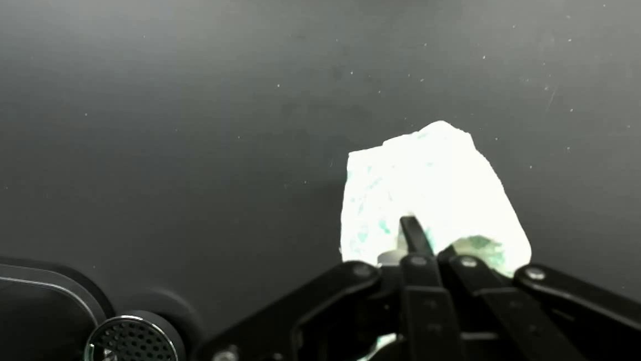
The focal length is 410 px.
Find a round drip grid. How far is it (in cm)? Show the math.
Location: (134, 351)
Edge pixels: (84, 354), (184, 354)
Size in pixels = 184 - 84 = 100 px
Real size: about 9.3 cm
Depth = focal length * real size / size in pixels = 410 * 9.3 / 100 = 38.1 cm
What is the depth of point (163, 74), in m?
0.36
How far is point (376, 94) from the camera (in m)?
0.35
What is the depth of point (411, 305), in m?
0.10
